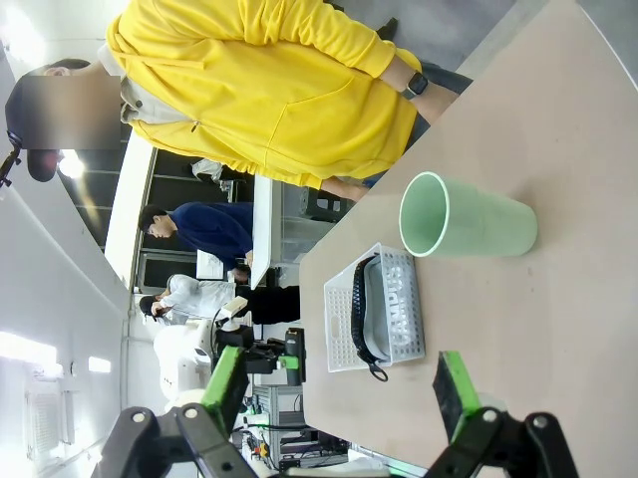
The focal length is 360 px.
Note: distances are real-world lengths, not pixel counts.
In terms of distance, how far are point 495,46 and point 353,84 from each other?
103.1 centimetres

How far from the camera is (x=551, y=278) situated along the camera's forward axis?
35.7 centimetres

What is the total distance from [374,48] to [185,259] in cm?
566.0

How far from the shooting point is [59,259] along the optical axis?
2.76 metres

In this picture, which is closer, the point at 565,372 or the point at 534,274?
the point at 565,372

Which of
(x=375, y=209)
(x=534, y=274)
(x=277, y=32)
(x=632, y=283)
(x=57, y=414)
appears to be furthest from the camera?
(x=57, y=414)

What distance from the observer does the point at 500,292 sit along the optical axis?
432 millimetres

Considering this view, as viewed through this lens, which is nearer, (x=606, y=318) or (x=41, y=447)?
(x=606, y=318)

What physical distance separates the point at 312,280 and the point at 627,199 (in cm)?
98.0

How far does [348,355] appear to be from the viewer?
0.81 m

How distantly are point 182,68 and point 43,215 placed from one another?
277.9 centimetres

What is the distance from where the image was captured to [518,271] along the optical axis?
15.99 inches

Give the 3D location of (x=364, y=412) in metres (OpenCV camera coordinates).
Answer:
(0.101, 0.375, 0.758)

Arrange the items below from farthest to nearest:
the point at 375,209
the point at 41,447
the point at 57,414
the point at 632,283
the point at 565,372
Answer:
1. the point at 57,414
2. the point at 41,447
3. the point at 375,209
4. the point at 565,372
5. the point at 632,283

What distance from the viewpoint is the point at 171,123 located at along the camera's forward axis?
0.73m

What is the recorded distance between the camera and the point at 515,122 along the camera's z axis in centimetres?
41.5

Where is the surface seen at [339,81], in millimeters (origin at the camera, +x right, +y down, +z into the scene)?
(38, -322, 651)

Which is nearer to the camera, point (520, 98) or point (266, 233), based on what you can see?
point (520, 98)

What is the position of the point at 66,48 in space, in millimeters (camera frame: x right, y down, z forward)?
(-2306, -1812, 2352)

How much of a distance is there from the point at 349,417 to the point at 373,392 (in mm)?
151

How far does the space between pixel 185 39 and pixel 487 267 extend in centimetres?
64.2

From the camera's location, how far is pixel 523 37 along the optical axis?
38.7cm

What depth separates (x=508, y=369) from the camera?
401mm
